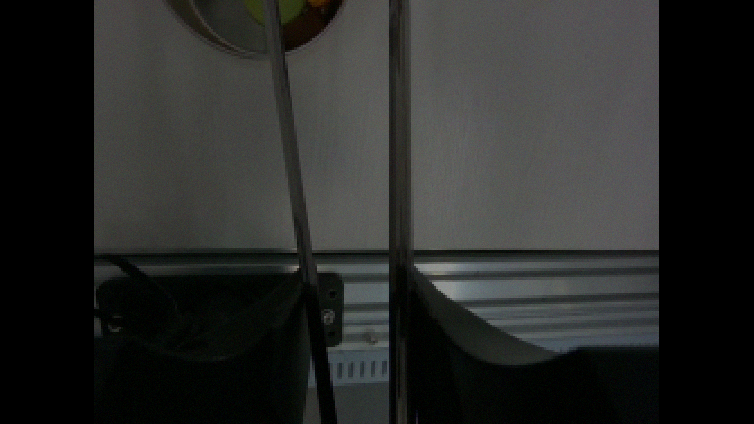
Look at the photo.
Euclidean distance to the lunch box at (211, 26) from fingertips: 217mm
